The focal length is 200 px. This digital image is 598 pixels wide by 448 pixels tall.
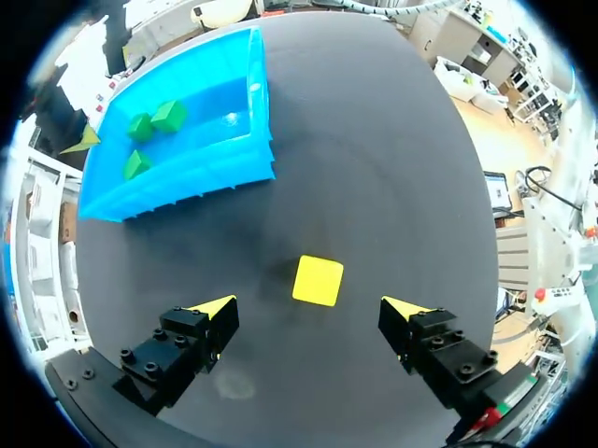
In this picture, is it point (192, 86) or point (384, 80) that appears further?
point (384, 80)

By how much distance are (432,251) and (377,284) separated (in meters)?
0.064

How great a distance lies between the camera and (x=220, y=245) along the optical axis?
164mm

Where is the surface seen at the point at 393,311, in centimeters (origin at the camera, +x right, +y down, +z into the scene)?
(4.4, 4.2, 8.7)

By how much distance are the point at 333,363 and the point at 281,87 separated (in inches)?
11.73

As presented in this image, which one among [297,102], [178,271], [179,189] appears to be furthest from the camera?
[297,102]

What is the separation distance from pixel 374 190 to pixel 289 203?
0.252ft

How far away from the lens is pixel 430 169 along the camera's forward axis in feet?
0.561

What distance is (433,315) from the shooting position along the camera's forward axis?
6.8 centimetres

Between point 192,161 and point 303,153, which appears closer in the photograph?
point 192,161

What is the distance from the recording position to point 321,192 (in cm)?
16.9

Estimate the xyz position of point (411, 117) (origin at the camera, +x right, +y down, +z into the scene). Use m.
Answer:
(0.121, -0.129, 0.179)

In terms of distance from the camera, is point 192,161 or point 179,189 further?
point 179,189

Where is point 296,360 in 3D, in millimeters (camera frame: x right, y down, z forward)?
(-10, 122, 151)

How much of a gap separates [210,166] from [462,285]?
253 mm

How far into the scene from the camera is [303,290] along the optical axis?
0.128 meters

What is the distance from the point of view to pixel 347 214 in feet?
0.545

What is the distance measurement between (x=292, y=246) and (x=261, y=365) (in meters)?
0.120

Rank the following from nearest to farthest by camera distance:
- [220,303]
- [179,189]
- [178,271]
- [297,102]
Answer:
[220,303] < [179,189] < [178,271] < [297,102]

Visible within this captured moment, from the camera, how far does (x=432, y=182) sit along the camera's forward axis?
0.555 ft

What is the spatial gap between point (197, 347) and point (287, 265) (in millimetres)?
109

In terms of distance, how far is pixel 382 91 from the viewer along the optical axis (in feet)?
0.604

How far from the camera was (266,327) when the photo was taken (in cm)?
15.5
